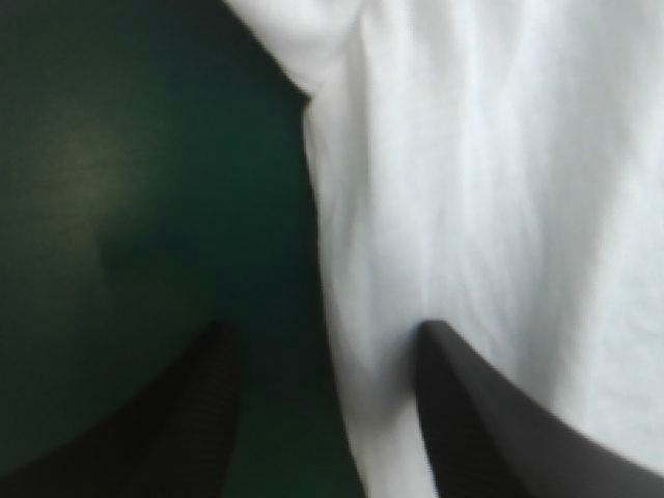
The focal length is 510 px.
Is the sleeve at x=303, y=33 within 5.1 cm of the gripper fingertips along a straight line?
No

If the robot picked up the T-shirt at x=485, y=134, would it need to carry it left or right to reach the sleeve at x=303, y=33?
Left

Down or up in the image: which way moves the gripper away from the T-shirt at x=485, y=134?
Down

